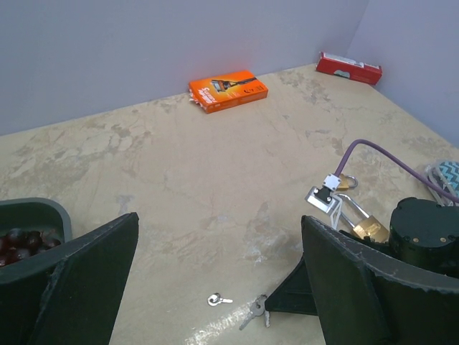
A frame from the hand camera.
**Question:** To help a person at the camera spot the larger padlock at [370, 228], should I tell them it's left or right of the small key at [257, 308]?
**Answer:** right

**Question:** Going sideways from the right border of the picture to the larger padlock at [370, 228], would the path cross the small key at [257, 308]'s horizontal position?
**Answer:** no

**Question:** If this image loads line by line from the top down, which of the larger padlock at [370, 228] or the small key at [257, 308] appears on screen first?
**Answer:** the larger padlock

**Question:** If the dark tray at [29, 213] is the target, which direction of camera turn would correct the aim, left or right?
**Answer:** left

